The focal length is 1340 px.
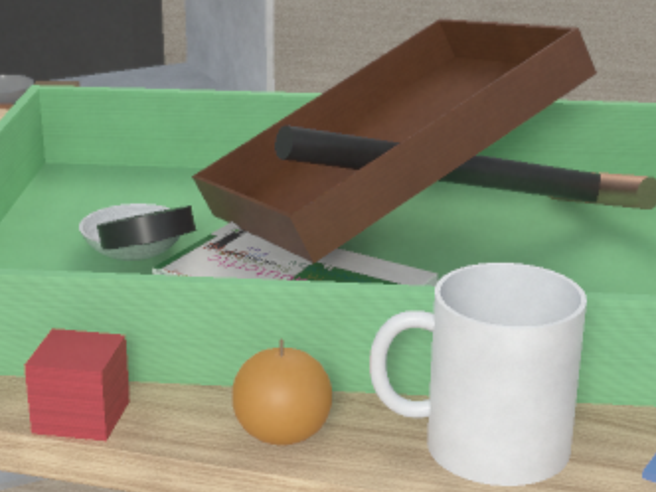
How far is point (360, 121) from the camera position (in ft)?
3.67

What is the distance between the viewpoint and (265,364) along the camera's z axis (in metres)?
0.79

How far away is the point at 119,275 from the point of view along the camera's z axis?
2.808ft

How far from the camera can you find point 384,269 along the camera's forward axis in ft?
3.17

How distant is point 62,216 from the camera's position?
112.9 cm

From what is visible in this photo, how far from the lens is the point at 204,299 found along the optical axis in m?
0.85

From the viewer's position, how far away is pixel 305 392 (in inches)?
30.88

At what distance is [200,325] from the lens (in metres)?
0.86
